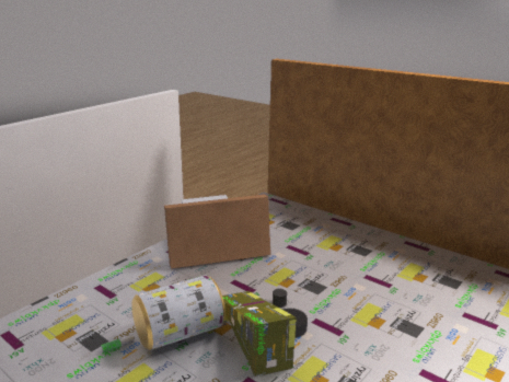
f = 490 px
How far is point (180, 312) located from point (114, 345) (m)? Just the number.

0.102

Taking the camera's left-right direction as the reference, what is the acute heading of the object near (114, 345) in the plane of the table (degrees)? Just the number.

34

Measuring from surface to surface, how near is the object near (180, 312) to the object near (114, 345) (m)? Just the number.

0.005

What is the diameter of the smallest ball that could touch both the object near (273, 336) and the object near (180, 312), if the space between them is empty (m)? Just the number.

0.013

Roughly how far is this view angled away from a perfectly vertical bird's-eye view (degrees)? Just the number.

67

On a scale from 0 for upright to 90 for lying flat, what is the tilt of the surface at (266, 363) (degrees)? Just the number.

0

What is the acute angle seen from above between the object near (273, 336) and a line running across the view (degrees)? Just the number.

71

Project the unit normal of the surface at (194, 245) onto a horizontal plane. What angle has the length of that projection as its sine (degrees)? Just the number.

78

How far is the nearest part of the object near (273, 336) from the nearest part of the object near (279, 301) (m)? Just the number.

0.024

